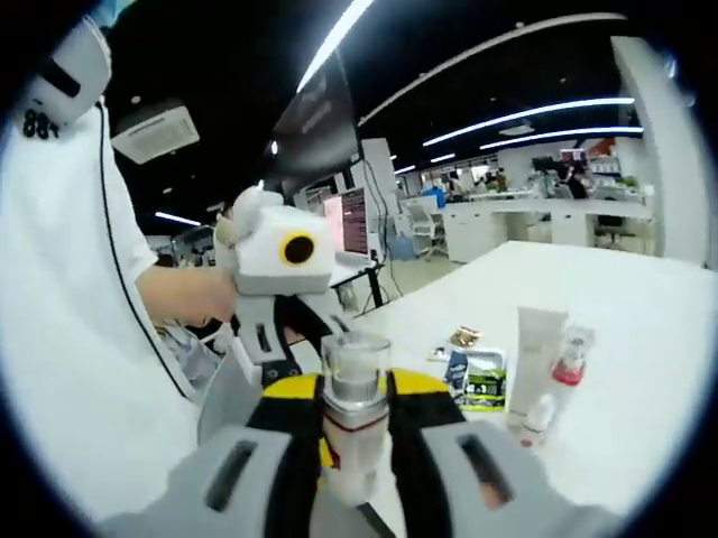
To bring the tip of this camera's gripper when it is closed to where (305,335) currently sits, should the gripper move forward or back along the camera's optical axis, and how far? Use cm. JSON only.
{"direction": "forward", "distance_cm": 5.3}

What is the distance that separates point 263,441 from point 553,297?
27.42 inches

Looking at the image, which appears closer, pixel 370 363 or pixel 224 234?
pixel 370 363

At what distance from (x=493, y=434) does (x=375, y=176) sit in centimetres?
489.4

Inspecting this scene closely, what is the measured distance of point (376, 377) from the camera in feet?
0.313

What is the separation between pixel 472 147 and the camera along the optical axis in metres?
4.553

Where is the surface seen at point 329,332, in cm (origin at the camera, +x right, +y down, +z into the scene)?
(-2.0, 4.8, 16.8)

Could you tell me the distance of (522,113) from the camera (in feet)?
9.751

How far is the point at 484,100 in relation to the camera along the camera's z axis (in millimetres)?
2860

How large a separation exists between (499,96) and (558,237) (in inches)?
111.83

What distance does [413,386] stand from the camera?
3.44 inches

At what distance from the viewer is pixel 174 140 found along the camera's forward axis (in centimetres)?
180.4

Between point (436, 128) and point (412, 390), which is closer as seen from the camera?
point (412, 390)

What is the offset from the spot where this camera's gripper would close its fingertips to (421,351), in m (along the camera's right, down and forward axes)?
(0.126, 0.123, 0.340)

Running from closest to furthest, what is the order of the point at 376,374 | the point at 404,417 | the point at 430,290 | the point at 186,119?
the point at 404,417 < the point at 376,374 < the point at 430,290 < the point at 186,119

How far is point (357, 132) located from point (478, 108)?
4.423m

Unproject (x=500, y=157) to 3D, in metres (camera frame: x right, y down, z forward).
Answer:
(3.346, -2.569, 4.281)

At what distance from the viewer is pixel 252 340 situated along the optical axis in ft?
0.442

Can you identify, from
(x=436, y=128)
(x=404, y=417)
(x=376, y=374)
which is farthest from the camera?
(x=436, y=128)

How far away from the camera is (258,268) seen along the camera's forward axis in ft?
0.498

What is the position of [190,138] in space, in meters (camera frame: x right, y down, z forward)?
(-1.997, -1.551, 1.963)

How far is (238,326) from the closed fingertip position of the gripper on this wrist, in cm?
9.7

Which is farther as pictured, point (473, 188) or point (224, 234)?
point (473, 188)

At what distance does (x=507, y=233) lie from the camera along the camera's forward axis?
2.547 metres

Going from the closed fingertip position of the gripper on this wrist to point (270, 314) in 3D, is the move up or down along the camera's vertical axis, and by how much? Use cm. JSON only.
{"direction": "up", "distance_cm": 2.2}

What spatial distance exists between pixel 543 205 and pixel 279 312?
9.551 ft

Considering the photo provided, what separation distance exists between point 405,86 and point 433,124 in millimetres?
1860
